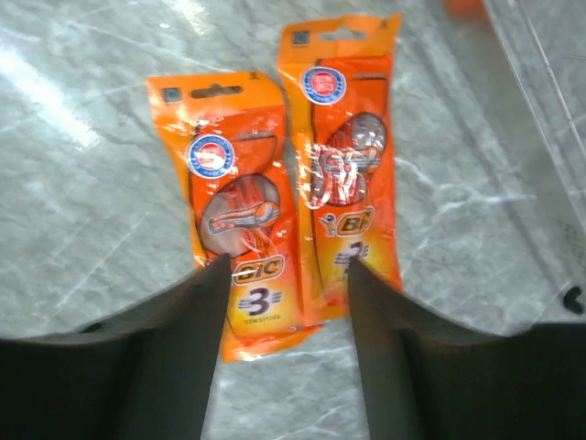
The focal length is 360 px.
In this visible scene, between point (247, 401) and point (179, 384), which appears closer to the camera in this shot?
point (179, 384)

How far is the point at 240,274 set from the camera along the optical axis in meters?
0.225

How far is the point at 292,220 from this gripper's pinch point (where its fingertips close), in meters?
0.074

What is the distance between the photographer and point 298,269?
229 millimetres

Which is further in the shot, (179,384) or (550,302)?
(550,302)

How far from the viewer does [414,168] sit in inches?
9.80

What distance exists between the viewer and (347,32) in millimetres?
201

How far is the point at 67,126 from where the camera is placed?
0.207 metres

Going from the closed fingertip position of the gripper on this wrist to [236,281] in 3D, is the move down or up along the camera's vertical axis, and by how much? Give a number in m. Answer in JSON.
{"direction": "down", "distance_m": 0.021}

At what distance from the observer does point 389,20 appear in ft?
0.703

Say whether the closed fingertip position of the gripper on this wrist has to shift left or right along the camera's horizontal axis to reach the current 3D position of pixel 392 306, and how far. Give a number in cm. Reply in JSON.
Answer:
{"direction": "right", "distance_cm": 2.8}

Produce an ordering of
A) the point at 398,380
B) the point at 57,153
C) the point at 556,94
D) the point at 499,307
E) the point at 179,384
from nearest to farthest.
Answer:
the point at 398,380 < the point at 179,384 < the point at 57,153 < the point at 556,94 < the point at 499,307

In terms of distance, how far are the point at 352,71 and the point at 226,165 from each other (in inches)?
3.54

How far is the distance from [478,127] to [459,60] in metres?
0.048

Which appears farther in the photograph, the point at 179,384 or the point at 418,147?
the point at 418,147

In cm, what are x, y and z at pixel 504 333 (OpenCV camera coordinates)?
(17.2, 9.6, 29.9)

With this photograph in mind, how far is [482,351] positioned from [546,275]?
311mm

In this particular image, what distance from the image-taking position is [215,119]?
0.658 feet

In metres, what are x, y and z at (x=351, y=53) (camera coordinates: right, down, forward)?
(0.029, -0.094, 0.205)

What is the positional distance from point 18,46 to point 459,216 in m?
0.293

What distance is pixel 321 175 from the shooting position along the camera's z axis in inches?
8.46

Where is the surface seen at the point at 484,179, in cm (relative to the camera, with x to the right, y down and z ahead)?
(13.4, -2.8, 26.0)

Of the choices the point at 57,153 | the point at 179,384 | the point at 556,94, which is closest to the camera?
the point at 179,384

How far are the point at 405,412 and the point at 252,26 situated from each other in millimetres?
212

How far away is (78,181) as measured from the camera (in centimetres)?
21.5

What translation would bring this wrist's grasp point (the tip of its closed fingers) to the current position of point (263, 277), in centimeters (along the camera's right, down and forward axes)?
(-1.8, 1.9, 7.9)

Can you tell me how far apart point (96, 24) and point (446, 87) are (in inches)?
8.46
